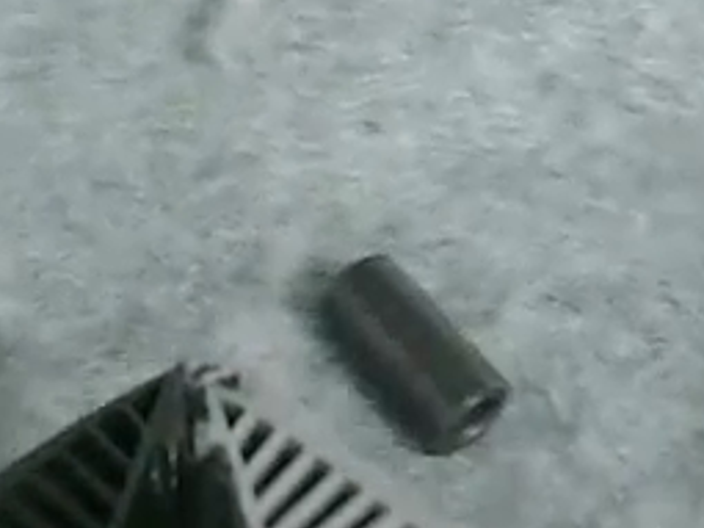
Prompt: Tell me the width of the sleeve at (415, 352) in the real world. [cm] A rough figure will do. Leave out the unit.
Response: 2

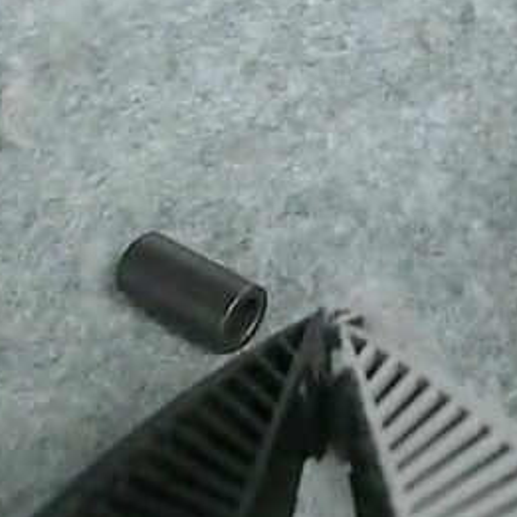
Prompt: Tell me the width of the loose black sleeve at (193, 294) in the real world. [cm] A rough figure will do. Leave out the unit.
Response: 2

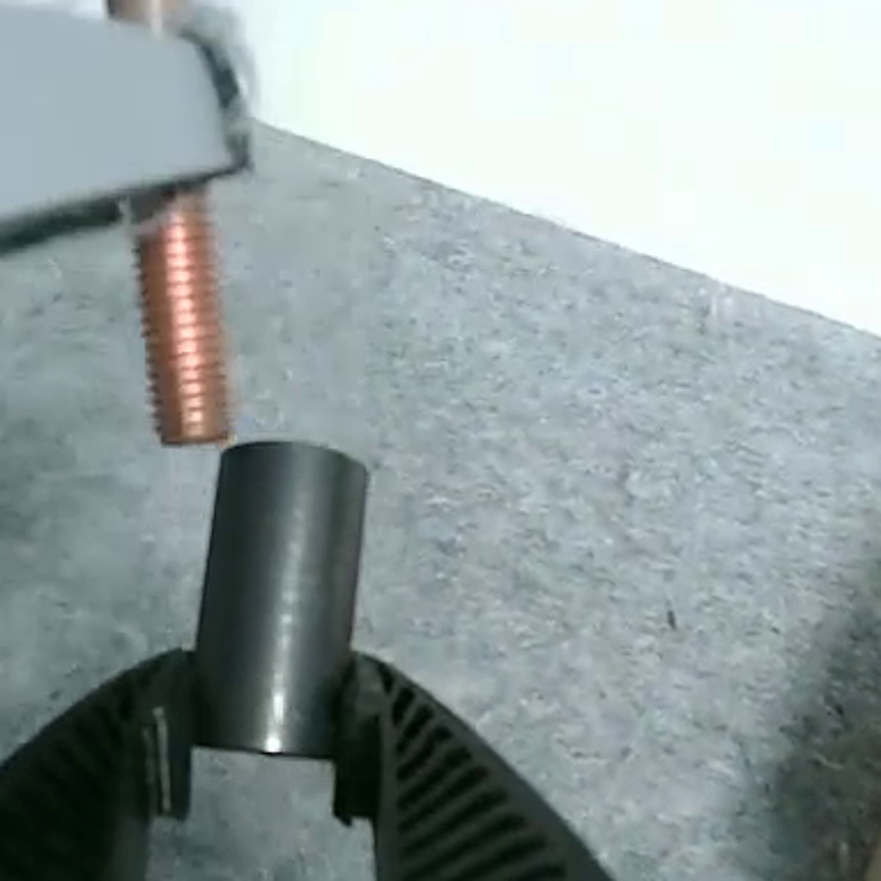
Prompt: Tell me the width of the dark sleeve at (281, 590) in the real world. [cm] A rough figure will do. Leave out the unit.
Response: 2

